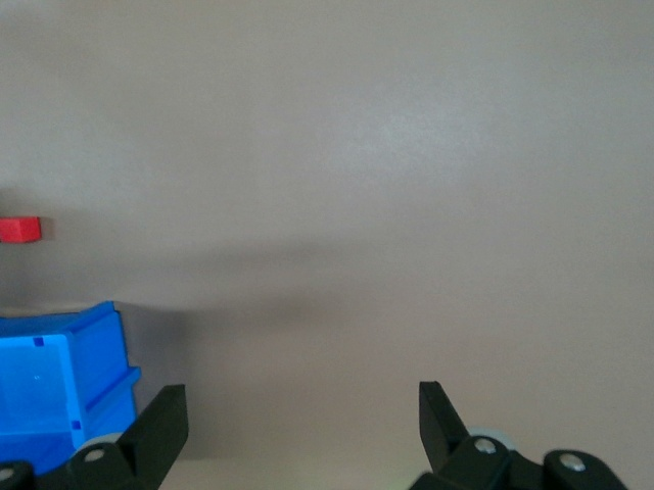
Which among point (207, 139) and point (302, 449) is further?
point (302, 449)

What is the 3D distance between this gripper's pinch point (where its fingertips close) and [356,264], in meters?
0.449

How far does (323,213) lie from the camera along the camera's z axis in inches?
23.58

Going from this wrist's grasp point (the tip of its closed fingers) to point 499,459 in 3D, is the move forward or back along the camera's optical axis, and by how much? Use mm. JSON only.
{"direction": "back", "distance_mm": 65}

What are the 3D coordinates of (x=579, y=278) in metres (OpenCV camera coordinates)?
(0.380, 0.048, 0.595)

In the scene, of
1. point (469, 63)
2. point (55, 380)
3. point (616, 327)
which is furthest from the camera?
point (55, 380)

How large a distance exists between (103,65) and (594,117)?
2.349 feet

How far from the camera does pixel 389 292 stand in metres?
0.612

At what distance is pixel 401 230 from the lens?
0.597 metres

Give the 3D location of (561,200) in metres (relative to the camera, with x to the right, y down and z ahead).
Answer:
(0.342, -0.068, 0.578)

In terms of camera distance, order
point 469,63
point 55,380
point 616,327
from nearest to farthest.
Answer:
point 469,63
point 616,327
point 55,380

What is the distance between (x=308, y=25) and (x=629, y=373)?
0.720 metres

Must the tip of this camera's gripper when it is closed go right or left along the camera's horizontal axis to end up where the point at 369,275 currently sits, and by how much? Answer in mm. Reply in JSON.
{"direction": "right", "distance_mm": 72}

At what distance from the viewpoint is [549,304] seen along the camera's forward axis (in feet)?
1.979

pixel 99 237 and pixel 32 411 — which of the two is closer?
pixel 99 237

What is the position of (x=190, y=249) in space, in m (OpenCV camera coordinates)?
(-0.217, 0.005, 0.617)

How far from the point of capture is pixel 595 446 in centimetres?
63.5

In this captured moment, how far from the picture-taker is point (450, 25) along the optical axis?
54.8cm

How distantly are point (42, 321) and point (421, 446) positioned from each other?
0.627 metres

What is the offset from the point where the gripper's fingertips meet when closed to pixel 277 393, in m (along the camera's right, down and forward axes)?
(-0.075, 0.182, 0.484)

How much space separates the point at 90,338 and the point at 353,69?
0.531m

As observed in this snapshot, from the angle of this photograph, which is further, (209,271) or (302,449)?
(302,449)

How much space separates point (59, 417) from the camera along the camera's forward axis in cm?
66.4

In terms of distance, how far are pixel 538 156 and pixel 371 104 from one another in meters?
0.253

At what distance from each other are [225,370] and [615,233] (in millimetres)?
639

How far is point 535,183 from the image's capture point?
0.576 meters

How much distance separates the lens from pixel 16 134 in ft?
1.968
